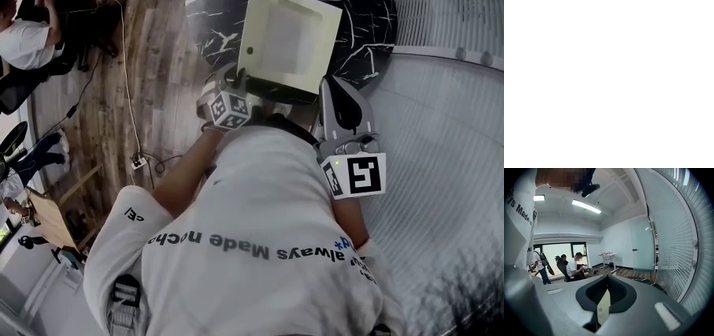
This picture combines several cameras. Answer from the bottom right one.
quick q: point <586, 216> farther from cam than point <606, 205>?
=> Yep.
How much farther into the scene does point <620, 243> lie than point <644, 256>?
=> Point <620, 243> is farther by 0.77 m.
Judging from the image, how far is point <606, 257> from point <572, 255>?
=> They're about 2.09 m apart.
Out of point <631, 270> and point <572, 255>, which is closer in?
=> That's point <631, 270>.
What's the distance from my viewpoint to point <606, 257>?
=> It's roughly 3.26 m from the lens.
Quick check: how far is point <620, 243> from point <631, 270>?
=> Around 1.39 m, point to point.
